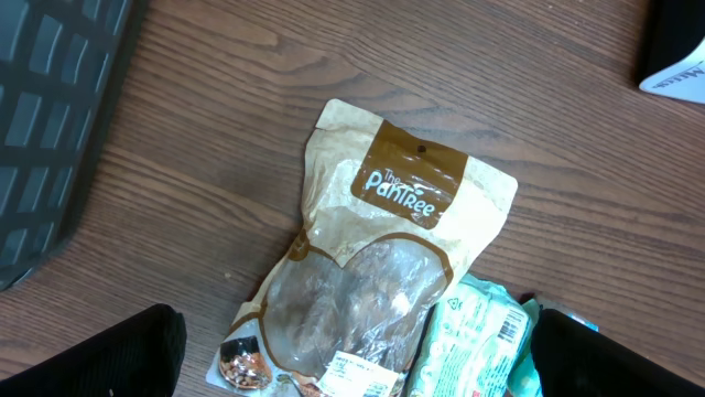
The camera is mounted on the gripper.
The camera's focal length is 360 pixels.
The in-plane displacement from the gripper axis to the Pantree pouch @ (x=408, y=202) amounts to 1.5 inches right and 1.6 inches down.
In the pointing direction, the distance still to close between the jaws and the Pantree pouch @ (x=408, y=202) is 6.1 inches.
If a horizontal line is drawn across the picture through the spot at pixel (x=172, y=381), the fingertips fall above it.
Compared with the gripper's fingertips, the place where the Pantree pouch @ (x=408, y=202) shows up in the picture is higher.
